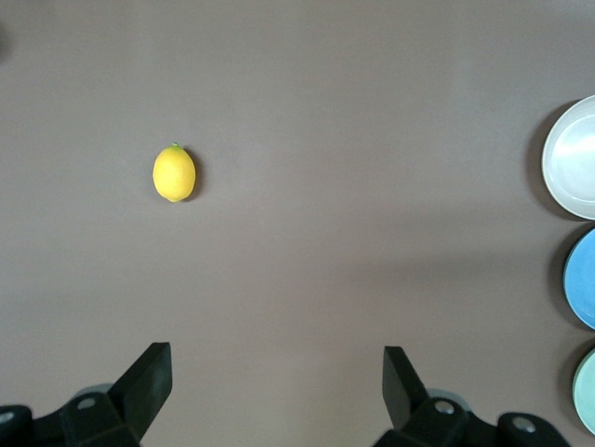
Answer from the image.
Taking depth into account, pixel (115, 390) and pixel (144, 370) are 1.2 cm apart.
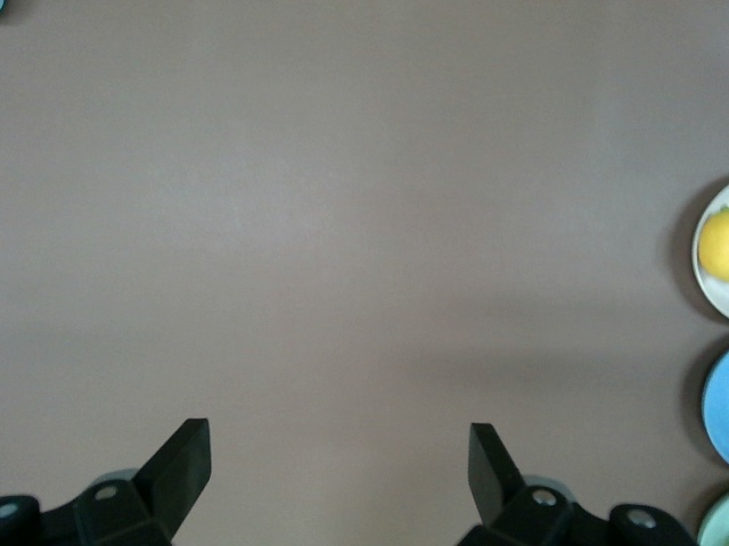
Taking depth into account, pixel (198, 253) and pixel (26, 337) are 26.0 cm apart.
